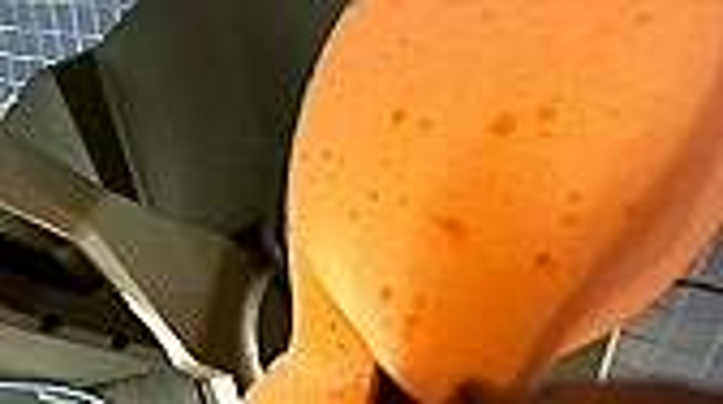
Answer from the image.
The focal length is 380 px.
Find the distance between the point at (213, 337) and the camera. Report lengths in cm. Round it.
It's roughly 22 cm from the lens.

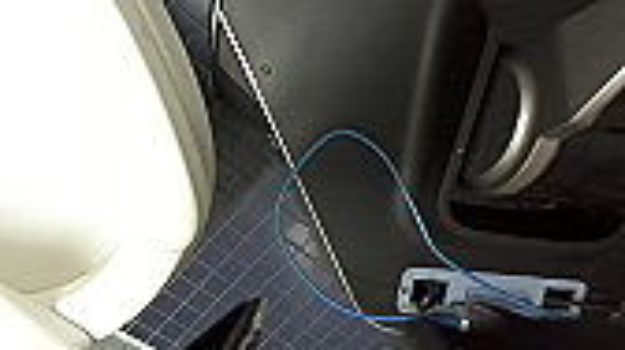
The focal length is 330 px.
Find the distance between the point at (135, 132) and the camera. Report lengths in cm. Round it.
It's roughly 18 cm from the lens.

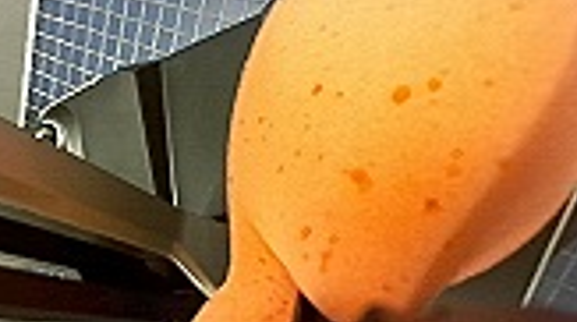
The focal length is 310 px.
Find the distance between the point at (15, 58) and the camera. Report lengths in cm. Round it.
It's roughly 82 cm from the lens.

